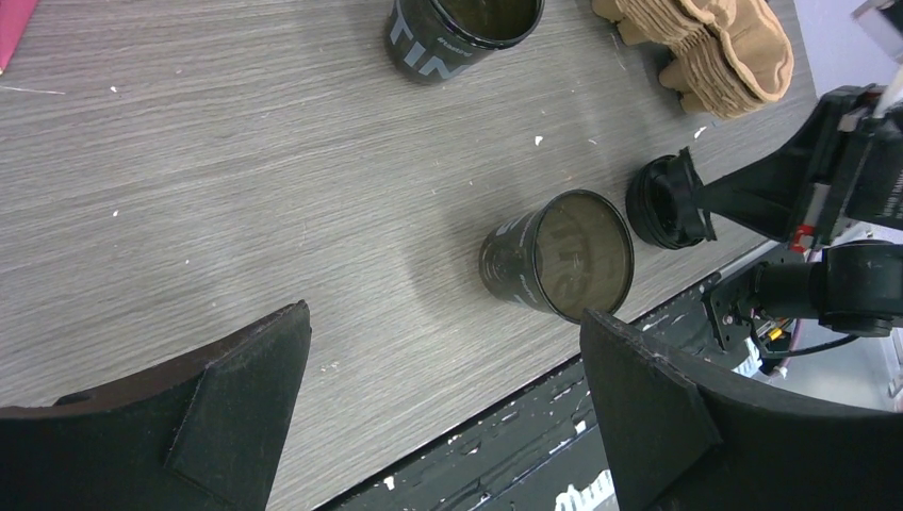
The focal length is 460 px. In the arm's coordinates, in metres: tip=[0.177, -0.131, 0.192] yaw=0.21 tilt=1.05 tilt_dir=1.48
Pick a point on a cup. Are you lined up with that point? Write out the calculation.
Cup: pixel (443, 32)
Going straight down, the gripper lands at: (321, 310)
Offset right in the picture ≈ 0.048 m
Offset up in the picture ≈ 0.165 m
Picture right, in the arm's axes = (cos(yaw), sin(yaw)) = (cos(0.21), sin(0.21)) = (0.978, 0.208)
Picture up, in the arm's axes = (-sin(yaw), cos(yaw)) = (-0.208, 0.978)
Move = offset right × picture right + offset up × picture up = 0.048 × (0.978, 0.208) + 0.165 × (-0.208, 0.978) = (0.013, 0.171) m
Goal = tip + move = (0.177, -0.131) + (0.013, 0.171) = (0.190, 0.040) m
Distance to move = √(0.013² + 0.171²) = 0.171 m
Lined up (within 0.02 m)? 0.171 ≥ 0.02, so no
